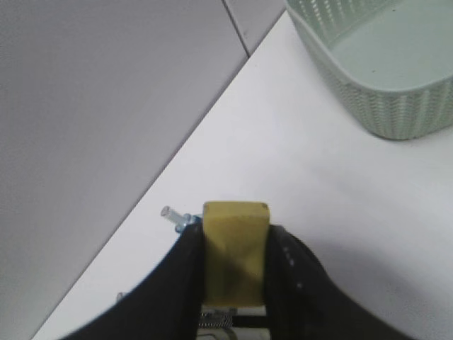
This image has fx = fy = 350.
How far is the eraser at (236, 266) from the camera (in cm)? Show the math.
True size ≈ 3.4 cm
Opposite edges: (236, 201), (236, 307)
Size in pixels = 307 - 201 = 106 px
Distance = focal length * true size / size in pixels = 350 * 3.4 / 106 = 11.2 cm
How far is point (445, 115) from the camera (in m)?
0.22
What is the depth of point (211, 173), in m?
0.31
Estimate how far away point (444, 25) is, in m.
0.29
